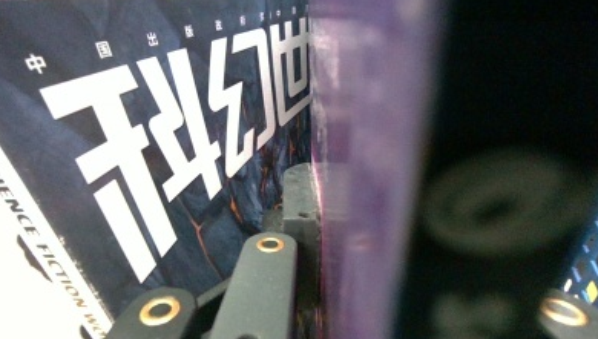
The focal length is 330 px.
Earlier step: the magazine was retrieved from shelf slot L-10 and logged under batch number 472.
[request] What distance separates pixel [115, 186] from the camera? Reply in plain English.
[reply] 64 millimetres, roughly.
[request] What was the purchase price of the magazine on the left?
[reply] The purchase price of the magazine cannot be determined from this photo.
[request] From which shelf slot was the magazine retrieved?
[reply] Shelf slot L-10.
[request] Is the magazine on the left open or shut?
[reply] The magazine on the left is shut, with its cover showing.
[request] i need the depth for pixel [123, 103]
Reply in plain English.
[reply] About 66 millimetres.
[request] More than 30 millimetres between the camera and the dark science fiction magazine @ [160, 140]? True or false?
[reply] True
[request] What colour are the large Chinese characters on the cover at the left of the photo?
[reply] The large Chinese characters are white.
